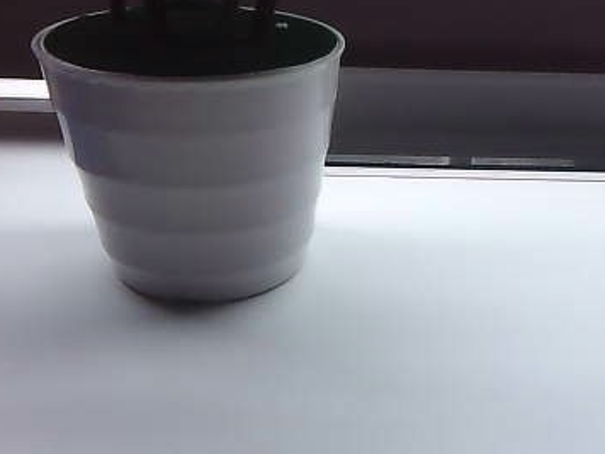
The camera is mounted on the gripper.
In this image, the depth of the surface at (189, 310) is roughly 0.443 m.
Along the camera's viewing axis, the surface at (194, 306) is 0.446 m out.
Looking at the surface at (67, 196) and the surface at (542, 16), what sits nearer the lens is the surface at (67, 196).
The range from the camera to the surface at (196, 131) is 0.380 m.
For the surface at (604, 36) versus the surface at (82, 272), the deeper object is the surface at (604, 36).
